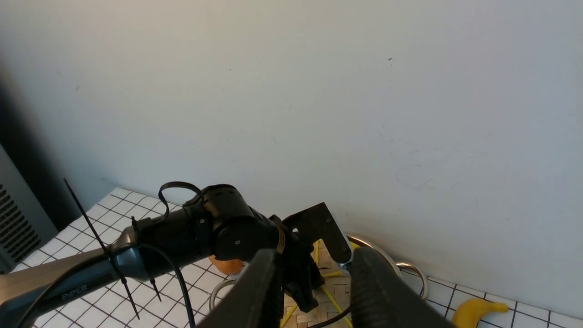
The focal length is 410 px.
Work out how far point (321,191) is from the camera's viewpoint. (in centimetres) 74.2 cm.
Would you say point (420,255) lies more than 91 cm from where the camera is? No.
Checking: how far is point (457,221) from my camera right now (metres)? 0.646 m.
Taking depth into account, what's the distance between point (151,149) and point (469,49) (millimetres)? 681 mm.
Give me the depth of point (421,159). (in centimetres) 60.7 cm.
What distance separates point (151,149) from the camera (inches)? 35.8 in.
